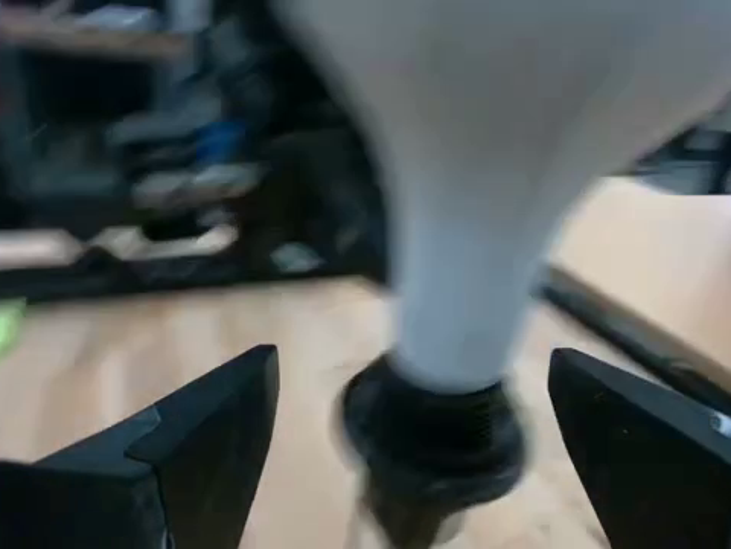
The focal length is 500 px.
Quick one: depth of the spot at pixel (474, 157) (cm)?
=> 8.0
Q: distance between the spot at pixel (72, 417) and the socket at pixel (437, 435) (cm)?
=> 37.0
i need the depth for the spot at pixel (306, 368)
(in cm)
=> 46.8
